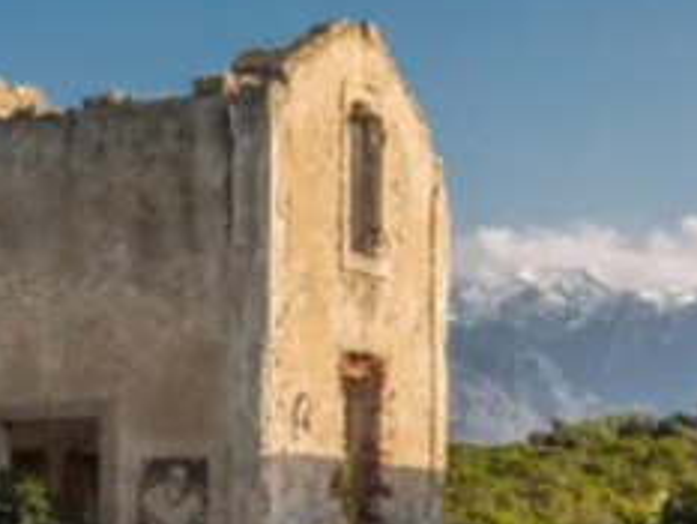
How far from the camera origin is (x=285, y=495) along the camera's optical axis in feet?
63.0

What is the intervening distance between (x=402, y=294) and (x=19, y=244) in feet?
15.2

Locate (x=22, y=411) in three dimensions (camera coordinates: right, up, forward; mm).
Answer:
(-3492, -1602, 20130)

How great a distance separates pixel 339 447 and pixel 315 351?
123 cm

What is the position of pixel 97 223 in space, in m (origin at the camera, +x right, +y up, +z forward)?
(-2.66, 0.41, 20.00)

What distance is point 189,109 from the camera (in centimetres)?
1975

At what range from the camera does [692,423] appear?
66764 millimetres

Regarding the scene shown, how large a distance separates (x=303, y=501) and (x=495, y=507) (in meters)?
15.8

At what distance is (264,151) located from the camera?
63.3 feet

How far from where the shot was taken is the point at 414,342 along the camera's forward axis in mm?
22621

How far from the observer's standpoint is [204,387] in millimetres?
19231

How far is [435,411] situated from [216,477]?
4.70 metres

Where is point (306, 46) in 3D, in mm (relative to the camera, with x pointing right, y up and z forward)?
(-448, 2302, 20396)

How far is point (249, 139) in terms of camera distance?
1939 cm

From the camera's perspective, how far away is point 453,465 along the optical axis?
1792 inches

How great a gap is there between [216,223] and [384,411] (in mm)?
3628

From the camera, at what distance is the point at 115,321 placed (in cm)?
1976

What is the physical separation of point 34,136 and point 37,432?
11.9 ft
